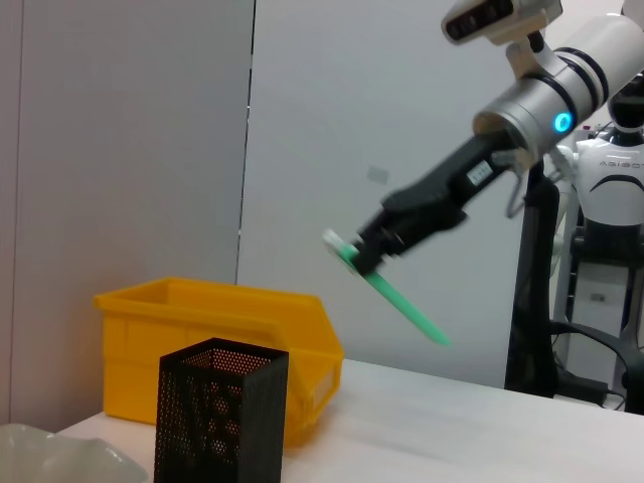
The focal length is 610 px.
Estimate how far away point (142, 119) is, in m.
0.676
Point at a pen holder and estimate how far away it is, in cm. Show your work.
Location: (222, 387)
Endpoints: (158, 409), (283, 415)
Size in pixels = √((283 − 158)² + (415 − 409)²) = 125 px
Physical size ≈ 9.4 cm
Depth = focal length × physical size ÷ size in pixels = 610 × 9.4 ÷ 125 = 45.9 cm
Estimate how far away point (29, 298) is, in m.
0.558
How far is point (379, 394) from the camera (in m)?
0.724
